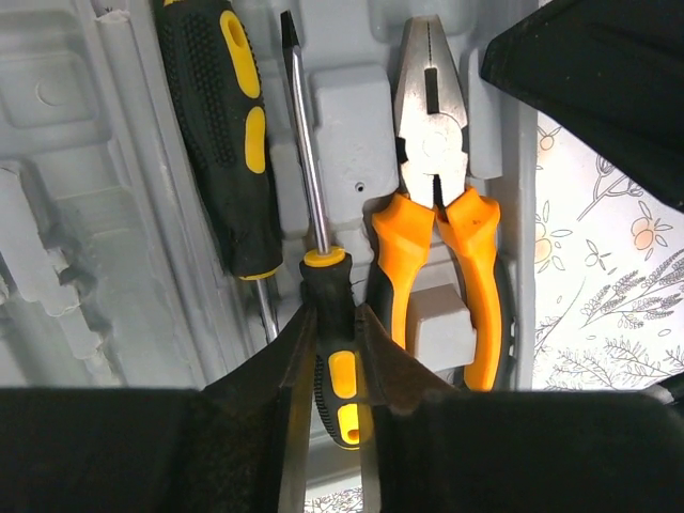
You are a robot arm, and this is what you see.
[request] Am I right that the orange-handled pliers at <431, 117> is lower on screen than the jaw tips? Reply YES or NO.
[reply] NO.
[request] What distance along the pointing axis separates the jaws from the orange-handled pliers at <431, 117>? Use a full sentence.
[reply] The along-axis distance from the fingertips to the orange-handled pliers at <431, 117> works out to 3.6 cm.
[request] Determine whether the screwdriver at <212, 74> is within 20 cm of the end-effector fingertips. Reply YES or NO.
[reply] YES
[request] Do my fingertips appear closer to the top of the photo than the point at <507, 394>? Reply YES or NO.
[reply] YES.
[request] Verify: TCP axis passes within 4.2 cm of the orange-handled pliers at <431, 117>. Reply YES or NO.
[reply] NO
